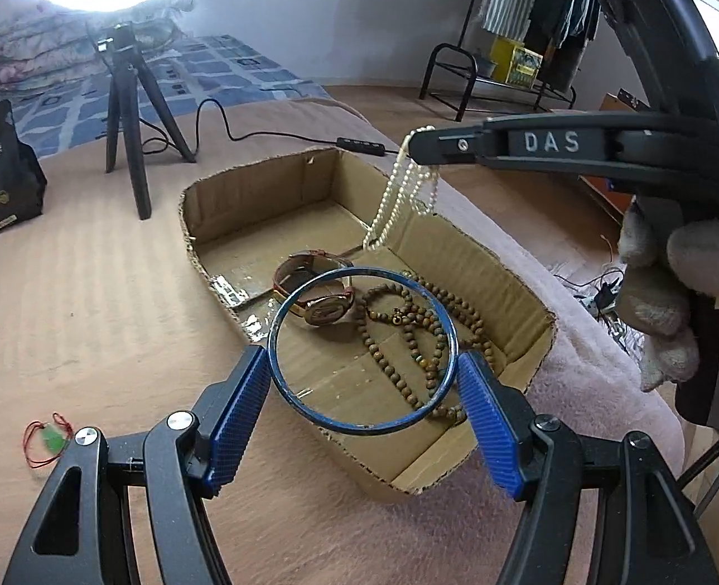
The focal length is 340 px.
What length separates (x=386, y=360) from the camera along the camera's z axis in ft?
0.763

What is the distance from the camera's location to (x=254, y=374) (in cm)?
10.4

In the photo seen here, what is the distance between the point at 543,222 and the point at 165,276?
3.919ft

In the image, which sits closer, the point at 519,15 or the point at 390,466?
the point at 390,466

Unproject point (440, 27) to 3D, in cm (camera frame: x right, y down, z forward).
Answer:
(51.2, -164.6, 163.7)

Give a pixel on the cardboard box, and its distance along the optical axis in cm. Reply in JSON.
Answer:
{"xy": [490, 261], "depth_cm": 24.8}

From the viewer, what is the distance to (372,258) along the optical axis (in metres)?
0.305

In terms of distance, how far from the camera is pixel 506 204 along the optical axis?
111.2 centimetres

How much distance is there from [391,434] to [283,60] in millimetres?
1772

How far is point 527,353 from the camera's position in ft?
0.768

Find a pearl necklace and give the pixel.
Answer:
[405,192]

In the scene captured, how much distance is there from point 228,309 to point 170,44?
1.066 m

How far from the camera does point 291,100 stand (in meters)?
0.547

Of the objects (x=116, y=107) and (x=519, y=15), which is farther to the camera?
(x=519, y=15)

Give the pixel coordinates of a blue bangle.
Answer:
[363,351]

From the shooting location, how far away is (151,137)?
0.399m

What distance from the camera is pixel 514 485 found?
0.213ft

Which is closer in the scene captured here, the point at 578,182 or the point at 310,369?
the point at 310,369

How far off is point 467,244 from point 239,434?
22.2 cm

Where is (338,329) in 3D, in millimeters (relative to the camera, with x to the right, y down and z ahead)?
(-16, 27, 252)
